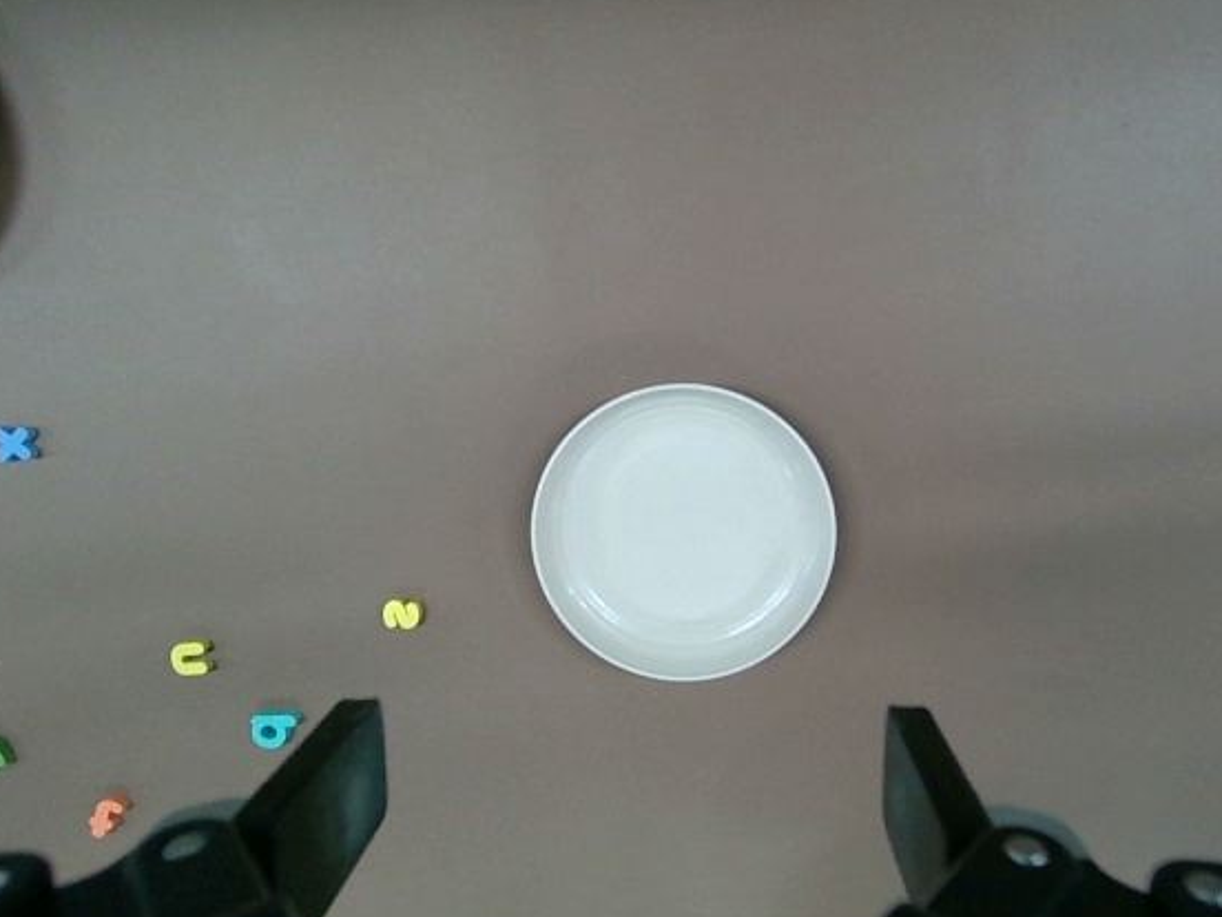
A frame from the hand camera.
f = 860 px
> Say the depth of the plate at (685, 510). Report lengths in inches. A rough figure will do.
23
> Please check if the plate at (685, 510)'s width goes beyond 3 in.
Yes.
